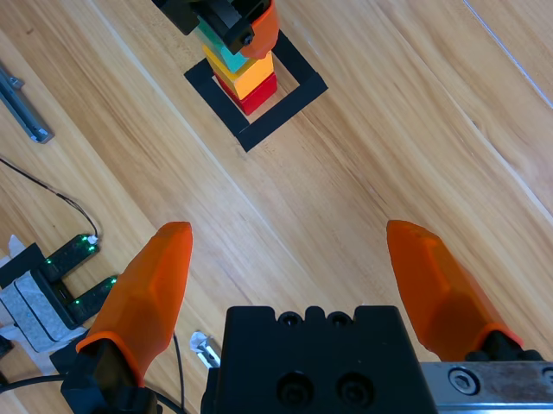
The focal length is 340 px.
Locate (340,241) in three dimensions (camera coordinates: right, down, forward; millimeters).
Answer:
(62, 27, 331)

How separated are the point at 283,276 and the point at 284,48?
0.225 meters

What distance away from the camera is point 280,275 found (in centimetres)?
33.4

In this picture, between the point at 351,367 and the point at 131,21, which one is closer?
the point at 351,367

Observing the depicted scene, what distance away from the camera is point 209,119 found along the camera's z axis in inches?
13.25

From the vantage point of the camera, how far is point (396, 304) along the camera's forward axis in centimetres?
32.9

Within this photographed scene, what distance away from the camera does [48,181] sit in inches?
13.56

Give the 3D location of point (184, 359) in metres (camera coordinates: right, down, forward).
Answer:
(-0.092, 0.146, 0.339)

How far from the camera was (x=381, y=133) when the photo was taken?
1.078ft

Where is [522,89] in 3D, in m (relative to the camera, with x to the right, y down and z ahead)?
(0.236, -0.120, 0.321)

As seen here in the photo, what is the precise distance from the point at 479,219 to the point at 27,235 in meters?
0.455

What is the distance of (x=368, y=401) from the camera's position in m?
0.065

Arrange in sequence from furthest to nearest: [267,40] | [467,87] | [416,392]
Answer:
1. [467,87]
2. [267,40]
3. [416,392]

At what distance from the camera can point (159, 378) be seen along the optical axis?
340 millimetres

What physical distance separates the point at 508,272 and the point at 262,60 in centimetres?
30.0

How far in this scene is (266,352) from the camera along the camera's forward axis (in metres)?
0.073

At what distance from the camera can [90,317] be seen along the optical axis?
1.083ft

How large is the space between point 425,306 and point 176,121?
298 mm

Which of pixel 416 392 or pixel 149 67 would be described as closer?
pixel 416 392

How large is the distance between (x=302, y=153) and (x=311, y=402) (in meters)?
0.285

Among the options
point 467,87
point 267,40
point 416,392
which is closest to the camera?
point 416,392

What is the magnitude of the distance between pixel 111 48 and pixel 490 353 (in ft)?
1.296
